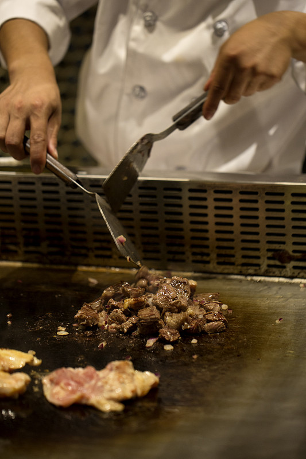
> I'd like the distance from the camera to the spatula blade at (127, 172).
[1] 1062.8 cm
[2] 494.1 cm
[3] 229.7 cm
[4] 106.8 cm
4
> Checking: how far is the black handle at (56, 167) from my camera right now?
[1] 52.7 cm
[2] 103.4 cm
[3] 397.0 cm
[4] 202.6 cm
2
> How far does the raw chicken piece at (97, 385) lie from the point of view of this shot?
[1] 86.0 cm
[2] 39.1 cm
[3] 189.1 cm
1
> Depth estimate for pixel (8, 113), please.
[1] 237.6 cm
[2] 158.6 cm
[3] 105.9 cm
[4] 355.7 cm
3
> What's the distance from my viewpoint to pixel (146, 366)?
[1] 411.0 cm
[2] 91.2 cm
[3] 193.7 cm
2
